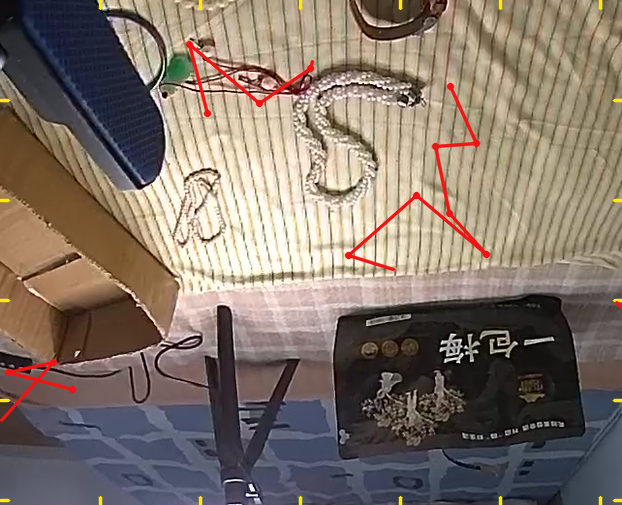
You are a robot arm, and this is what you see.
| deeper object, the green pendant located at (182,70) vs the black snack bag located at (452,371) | the black snack bag |
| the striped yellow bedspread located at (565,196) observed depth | 44 cm |
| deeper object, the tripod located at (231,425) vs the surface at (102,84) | the tripod located at (231,425) |
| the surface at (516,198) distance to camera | 46 cm |
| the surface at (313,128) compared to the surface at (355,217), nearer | the surface at (313,128) |
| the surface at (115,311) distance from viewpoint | 59 cm |
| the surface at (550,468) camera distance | 103 cm |
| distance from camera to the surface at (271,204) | 49 cm |
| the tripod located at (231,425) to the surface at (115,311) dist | 17 cm |
